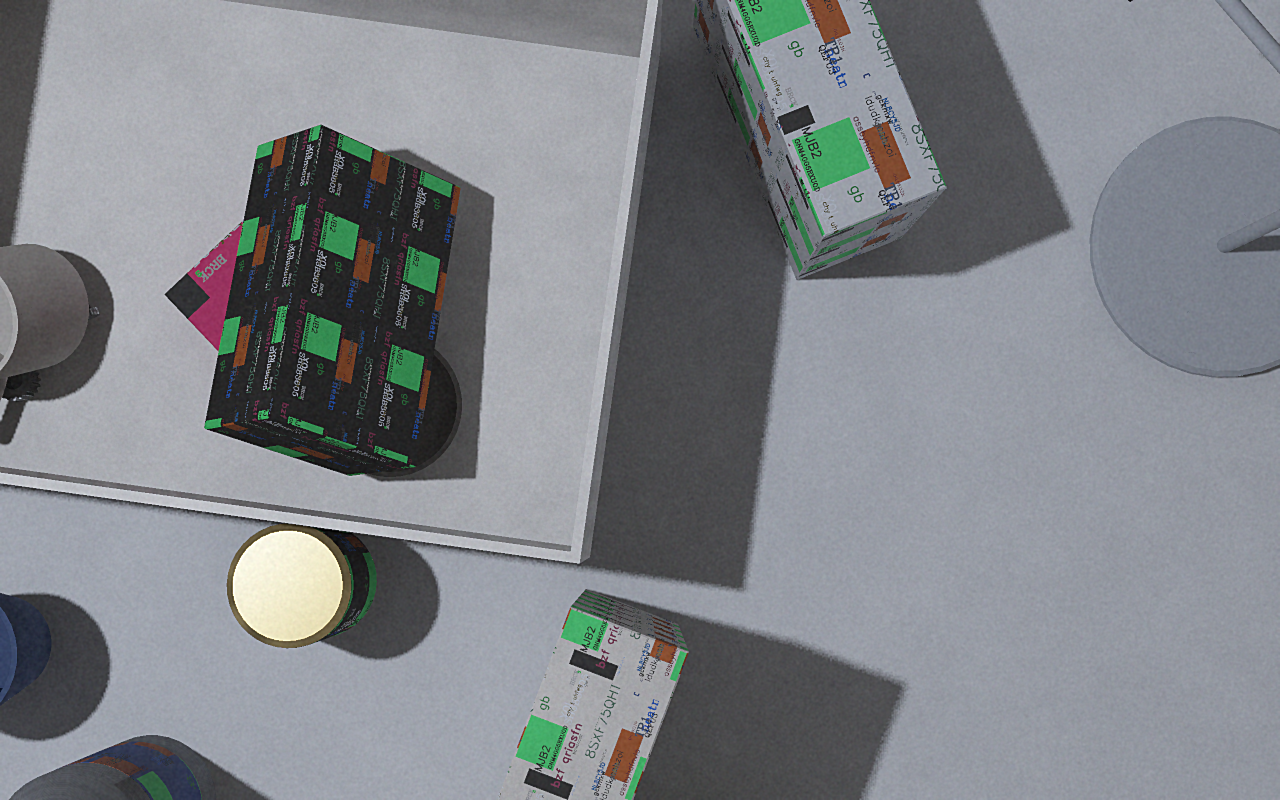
Operator: How much distance separates the camera from the box at [334, 304]? Answer in a sentence.
Robot: That's 3.9 feet.
Operator: Depth of point [275, 535] from the viewer? Answer in a sentence.
Robot: It's 3.8 feet away.
Operator: I need to know if the can at [300, 584] is closer than 5 feet to the camera. True or false?
Robot: true
Operator: How far apart, point to point, are the can at [300, 584] and the box at [334, 304]? Answer in a sentence.
Robot: It's about 0.5 feet.
Operator: what is distance of point [743, 571] to the camera
Tell me briefly.
Robot: Somewhere near 4.2 feet.
Operator: So how far away from us is point [726, 579] in this picture? Tell me briefly.
Robot: 4.2 feet from the camera.
Operator: distance camera point [49, 5]
Answer in a sentence.
Robot: It's 4.3 feet away.
Operator: How far back from the lens is point [1140, 371]? Answer in a sentence.
Robot: The camera is 4.2 feet from point [1140, 371].
